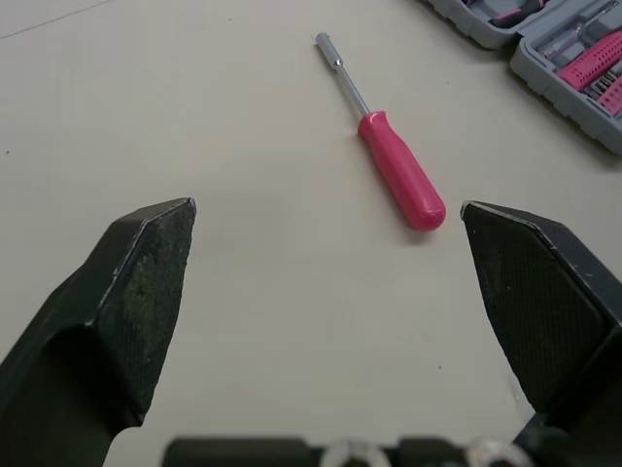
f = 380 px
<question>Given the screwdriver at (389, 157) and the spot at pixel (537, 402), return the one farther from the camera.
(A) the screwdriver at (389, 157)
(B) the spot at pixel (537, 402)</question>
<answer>(A) the screwdriver at (389, 157)</answer>
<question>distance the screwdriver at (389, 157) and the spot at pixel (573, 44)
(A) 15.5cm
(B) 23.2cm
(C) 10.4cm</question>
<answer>(B) 23.2cm</answer>
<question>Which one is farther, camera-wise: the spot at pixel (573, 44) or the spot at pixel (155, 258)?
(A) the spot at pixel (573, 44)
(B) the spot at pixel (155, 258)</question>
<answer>(A) the spot at pixel (573, 44)</answer>
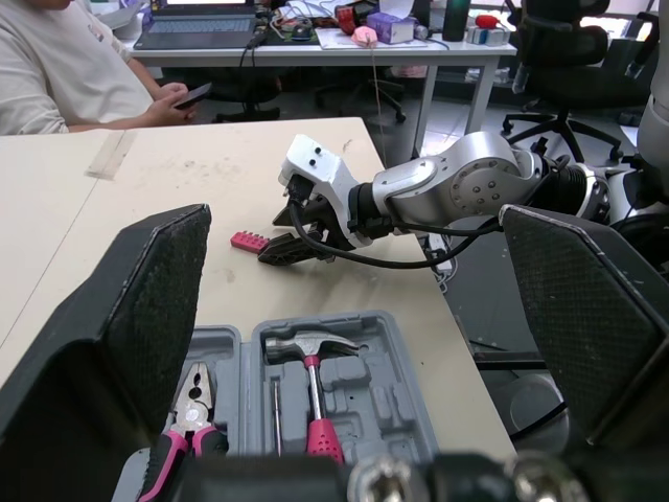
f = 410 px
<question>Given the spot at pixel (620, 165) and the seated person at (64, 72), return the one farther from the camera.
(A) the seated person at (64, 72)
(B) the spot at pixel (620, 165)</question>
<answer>(A) the seated person at (64, 72)</answer>
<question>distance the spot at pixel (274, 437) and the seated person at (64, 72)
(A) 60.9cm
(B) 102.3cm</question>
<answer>(B) 102.3cm</answer>
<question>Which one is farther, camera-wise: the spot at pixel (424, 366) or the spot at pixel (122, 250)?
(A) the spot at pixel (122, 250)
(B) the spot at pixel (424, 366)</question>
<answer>(B) the spot at pixel (424, 366)</answer>
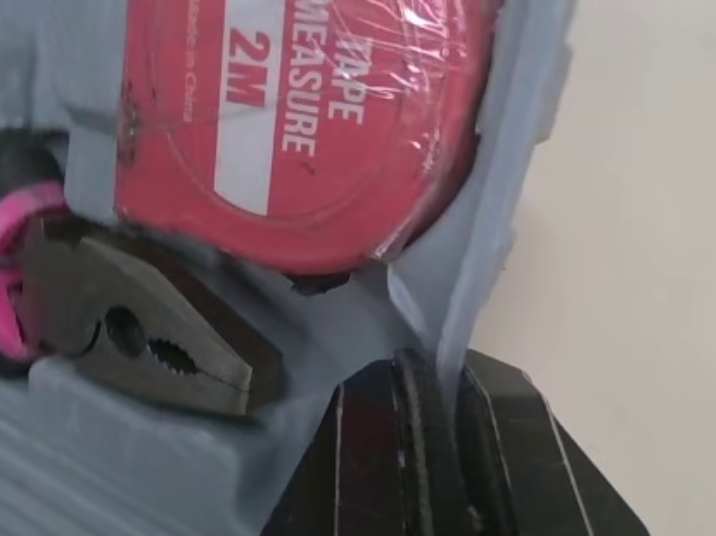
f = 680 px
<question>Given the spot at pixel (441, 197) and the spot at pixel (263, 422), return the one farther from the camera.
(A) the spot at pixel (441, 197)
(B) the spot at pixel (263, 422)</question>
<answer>(B) the spot at pixel (263, 422)</answer>
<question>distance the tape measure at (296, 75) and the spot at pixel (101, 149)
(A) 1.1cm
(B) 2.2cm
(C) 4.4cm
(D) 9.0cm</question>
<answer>(C) 4.4cm</answer>
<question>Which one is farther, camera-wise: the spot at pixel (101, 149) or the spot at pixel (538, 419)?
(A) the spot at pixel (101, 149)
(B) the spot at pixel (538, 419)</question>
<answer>(A) the spot at pixel (101, 149)</answer>
